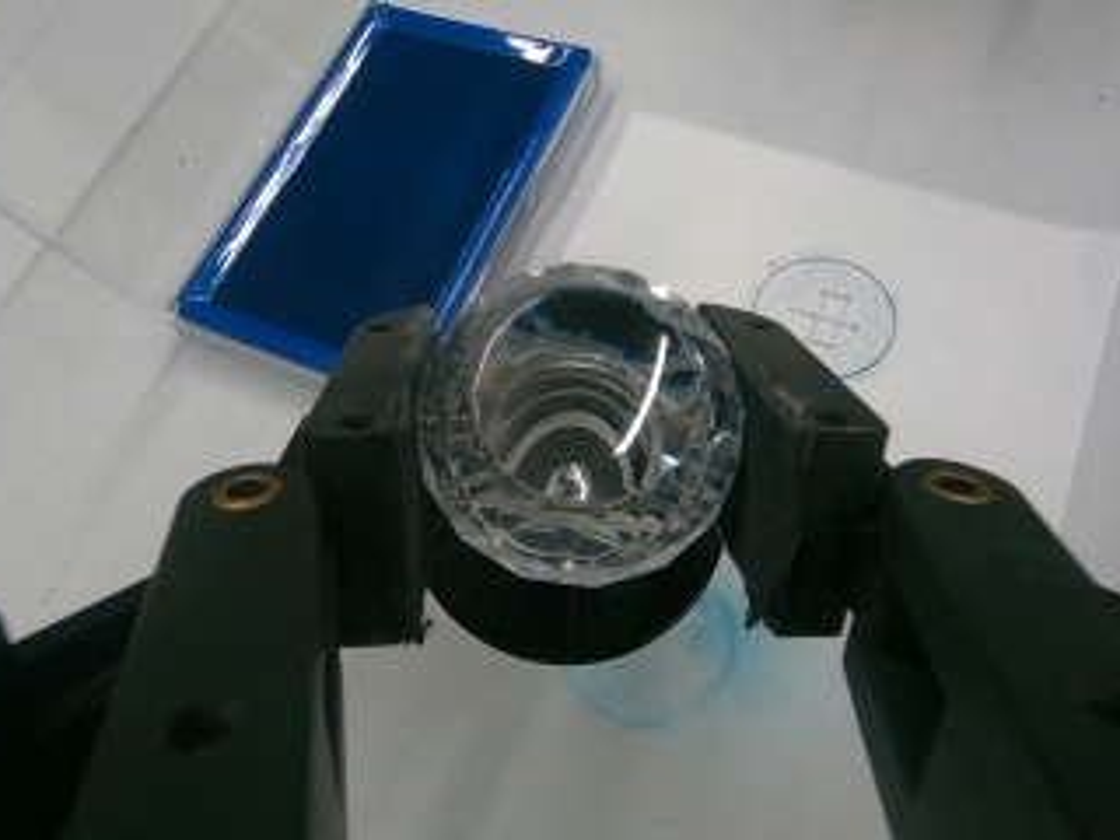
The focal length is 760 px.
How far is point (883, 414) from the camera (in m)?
0.206
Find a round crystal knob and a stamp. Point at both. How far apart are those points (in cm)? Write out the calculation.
Round crystal knob: pixel (579, 383), depth: about 10.7 cm
Stamp: pixel (820, 295), depth: about 22.1 cm
Offset in the image plane: about 8.5 cm
Depth offset = 22.1 - 10.7 = 11.4 cm
Total distance = sqrt(offset in the image plane^2 + depth offset^2) = sqrt(8.5^2 + 11.4^2) = 14.2 cm
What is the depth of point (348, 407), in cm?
8.5
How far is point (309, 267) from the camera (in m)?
0.230
